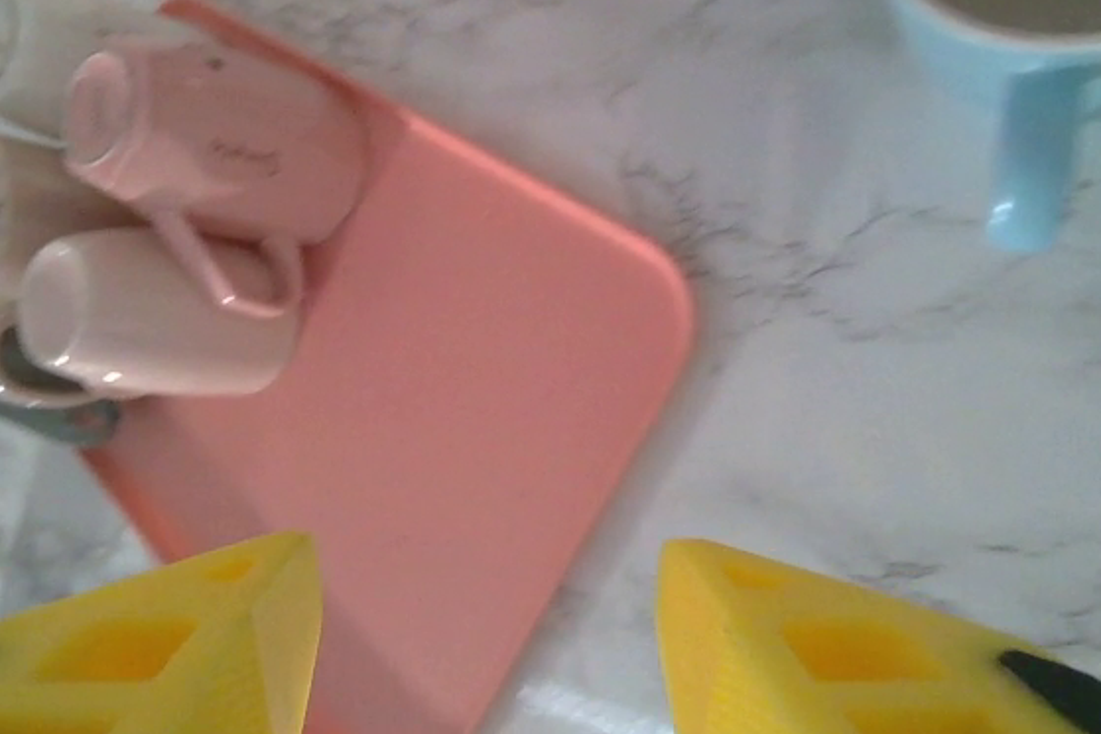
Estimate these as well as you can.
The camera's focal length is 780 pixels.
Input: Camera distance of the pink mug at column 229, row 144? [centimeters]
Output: roughly 30.9 centimeters
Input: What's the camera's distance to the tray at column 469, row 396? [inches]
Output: roughly 12.8 inches
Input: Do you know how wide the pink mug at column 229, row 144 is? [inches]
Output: roughly 3.3 inches
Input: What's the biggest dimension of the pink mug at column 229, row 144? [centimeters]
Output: roughly 12.4 centimeters
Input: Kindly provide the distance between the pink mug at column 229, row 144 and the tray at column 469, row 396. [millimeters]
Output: roughly 142 millimeters
